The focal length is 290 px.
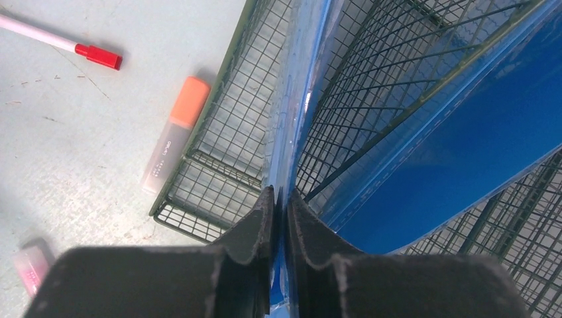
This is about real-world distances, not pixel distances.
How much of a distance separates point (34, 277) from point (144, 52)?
0.232 m

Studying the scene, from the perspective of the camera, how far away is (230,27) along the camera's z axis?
0.887 feet

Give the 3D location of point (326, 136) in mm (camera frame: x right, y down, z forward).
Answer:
(45, -24, 297)

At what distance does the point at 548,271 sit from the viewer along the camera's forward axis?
37.6 cm

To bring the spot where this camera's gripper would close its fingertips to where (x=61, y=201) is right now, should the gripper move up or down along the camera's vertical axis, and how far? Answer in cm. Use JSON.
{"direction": "down", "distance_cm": 2.3}

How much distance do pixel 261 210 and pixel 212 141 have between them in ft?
0.619

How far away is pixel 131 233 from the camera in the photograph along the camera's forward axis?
284 millimetres

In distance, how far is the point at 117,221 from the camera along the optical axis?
28.0 centimetres

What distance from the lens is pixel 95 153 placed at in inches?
10.49

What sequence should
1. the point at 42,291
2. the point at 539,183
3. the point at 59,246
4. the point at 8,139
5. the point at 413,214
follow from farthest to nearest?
the point at 539,183 > the point at 59,246 > the point at 8,139 > the point at 413,214 > the point at 42,291

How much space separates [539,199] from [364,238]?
0.362 m

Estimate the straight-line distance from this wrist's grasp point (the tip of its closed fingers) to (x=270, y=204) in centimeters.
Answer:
3.3

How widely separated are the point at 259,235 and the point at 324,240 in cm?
2.0

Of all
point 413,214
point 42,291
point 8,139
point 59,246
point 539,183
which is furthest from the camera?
point 539,183

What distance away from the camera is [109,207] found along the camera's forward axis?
0.906 ft

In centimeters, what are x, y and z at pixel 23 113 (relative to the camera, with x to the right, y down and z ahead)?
(-23.1, -4.1, 25.1)

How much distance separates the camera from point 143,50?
260 millimetres

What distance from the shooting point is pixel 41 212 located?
26.6cm

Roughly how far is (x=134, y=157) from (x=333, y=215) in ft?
0.713

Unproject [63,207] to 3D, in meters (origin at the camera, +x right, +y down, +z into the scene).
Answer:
(-0.209, 0.046, 0.269)

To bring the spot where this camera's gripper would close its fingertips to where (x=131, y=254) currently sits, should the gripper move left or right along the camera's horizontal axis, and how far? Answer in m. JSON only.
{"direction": "left", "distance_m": 0.016}

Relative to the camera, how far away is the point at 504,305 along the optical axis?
0.099 feet

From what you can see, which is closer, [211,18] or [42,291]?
[42,291]

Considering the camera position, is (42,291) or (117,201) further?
(117,201)

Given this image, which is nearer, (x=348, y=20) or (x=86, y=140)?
(x=86, y=140)

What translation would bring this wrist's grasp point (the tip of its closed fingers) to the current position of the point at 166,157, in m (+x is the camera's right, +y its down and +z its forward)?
(-0.108, -0.019, 0.116)

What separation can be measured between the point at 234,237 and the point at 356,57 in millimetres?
258
